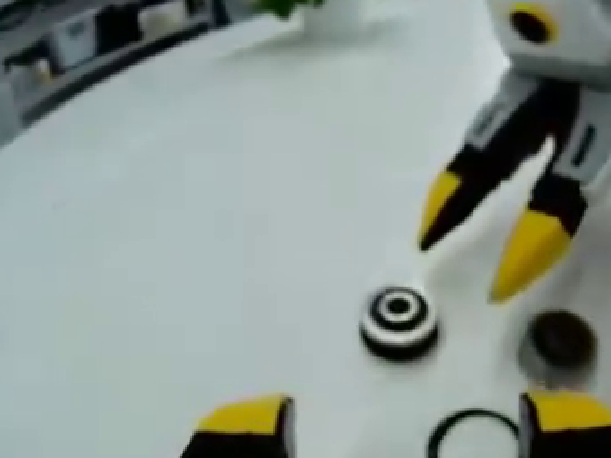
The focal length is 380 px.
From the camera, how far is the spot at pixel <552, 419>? 7.4 centimeters
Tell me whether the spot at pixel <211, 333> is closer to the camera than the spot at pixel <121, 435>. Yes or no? no
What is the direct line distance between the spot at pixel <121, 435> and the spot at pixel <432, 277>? 21.5 centimeters
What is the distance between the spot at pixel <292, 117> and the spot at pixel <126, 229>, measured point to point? 23.0 centimeters
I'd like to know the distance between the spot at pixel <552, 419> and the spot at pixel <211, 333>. 19.5 centimeters
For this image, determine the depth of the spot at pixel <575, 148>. 14.7 centimeters
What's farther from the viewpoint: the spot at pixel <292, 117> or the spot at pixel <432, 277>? the spot at pixel <292, 117>
